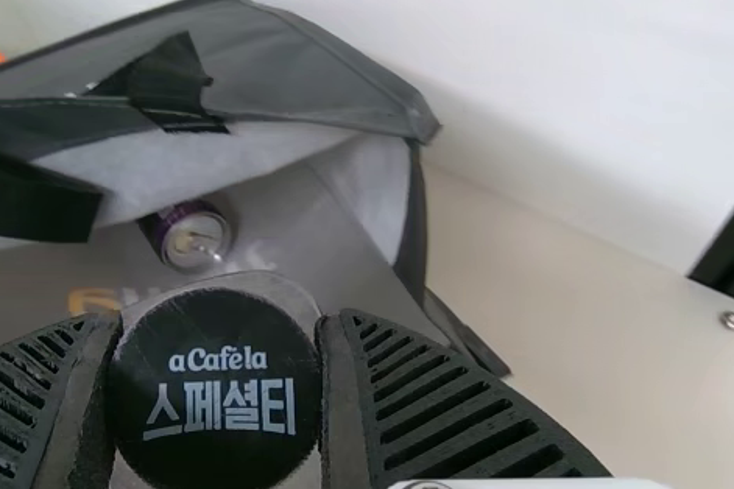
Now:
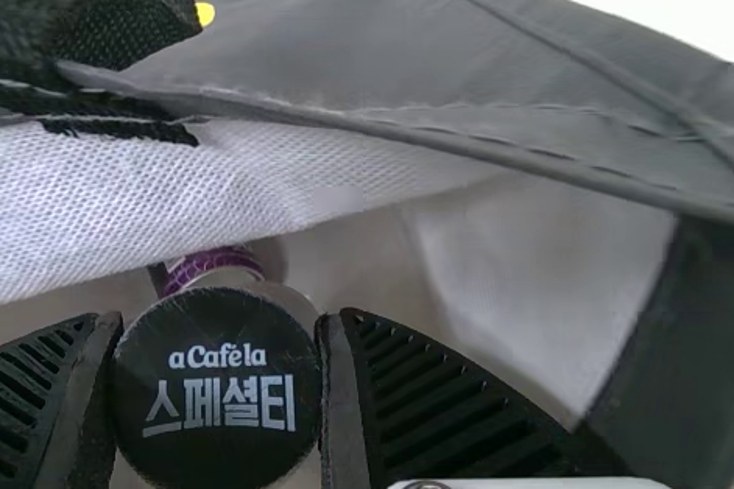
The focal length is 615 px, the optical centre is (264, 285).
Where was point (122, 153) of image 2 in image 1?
[193, 140]
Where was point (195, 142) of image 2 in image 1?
[228, 132]
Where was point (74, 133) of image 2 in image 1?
[176, 132]
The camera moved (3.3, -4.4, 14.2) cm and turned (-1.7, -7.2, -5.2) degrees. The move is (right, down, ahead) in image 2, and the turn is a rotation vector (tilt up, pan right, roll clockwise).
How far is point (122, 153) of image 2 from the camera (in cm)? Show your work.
In image 1: (193, 140)
Lens distortion: small
With the camera's turn undone = (193, 140) rotated by (1.7, 7.2, 5.2) degrees = (285, 119)
Parallax in x = 285 − 122 = 163 px
Pixels from centre = 285 − 264 = 21 px
Depth = (focal length × move right − pixels from centre × move ahead) ÷ parallax = (615 × 3.3 − 21 × 14.2) ÷ 163 = (2029.5 − 298.2) ÷ 163 = 1731.3 ÷ 163 = 10.6 cm
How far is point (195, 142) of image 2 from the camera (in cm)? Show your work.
In image 1: (228, 132)
Lens distortion: small
With the camera's turn undone = (228, 132) rotated by (1.7, 7.2, 5.2) degrees = (320, 113)
Parallax in x = 320 − 195 = 125 px
Pixels from centre = 320 − 264 = 56 px
Depth = (focal length × move right − pixels from centre × move ahead) ÷ parallax = (615 × 3.3 − 56 × 14.2) ÷ 125 = (2029.5 − 795.2) ÷ 125 = 1234.3 ÷ 125 = 9.9 cm
